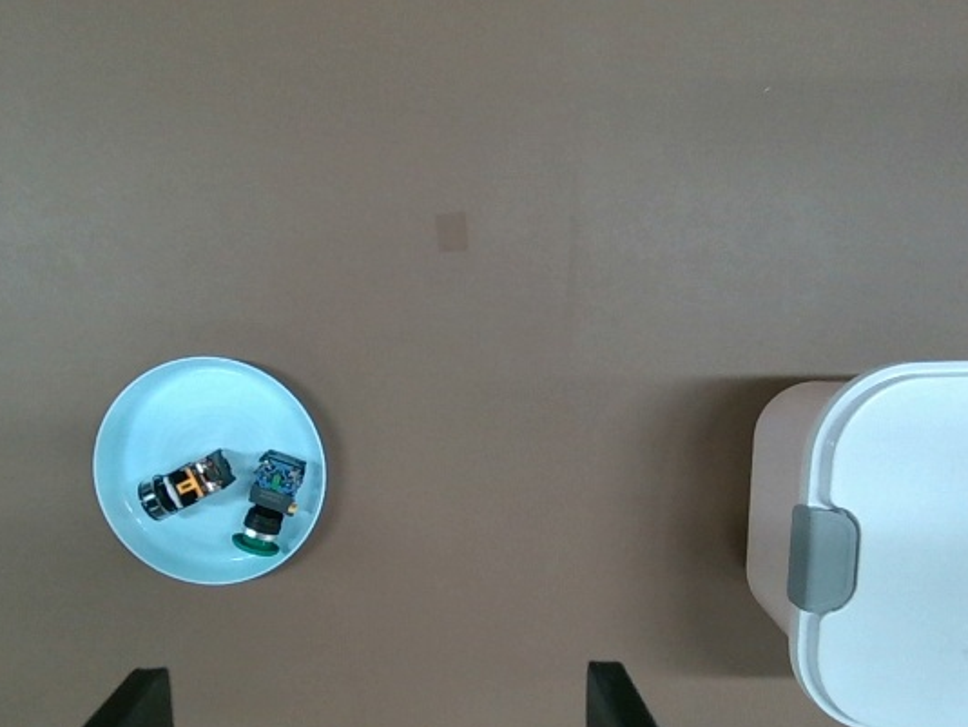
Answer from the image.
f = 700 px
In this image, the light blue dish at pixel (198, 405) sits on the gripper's left.
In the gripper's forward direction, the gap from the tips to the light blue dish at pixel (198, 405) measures 407 mm.
